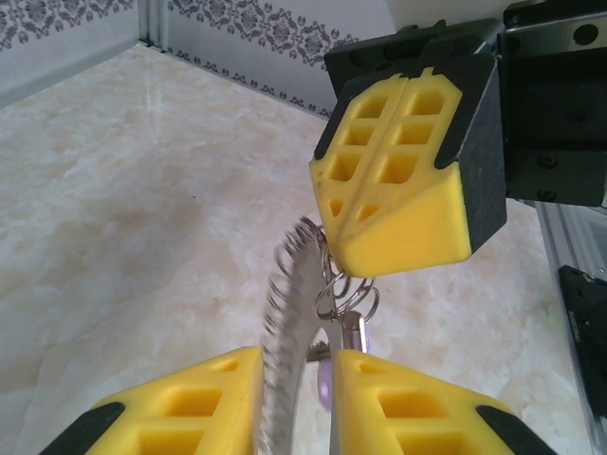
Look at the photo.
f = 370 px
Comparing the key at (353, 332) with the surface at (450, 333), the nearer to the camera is the key at (353, 332).
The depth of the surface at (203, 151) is 0.478 m.
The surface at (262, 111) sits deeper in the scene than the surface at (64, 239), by 0.237 m.
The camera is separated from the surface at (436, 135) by 0.103 m.
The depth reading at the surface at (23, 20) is 0.468 m.
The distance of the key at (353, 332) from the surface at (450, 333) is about 0.308 m.
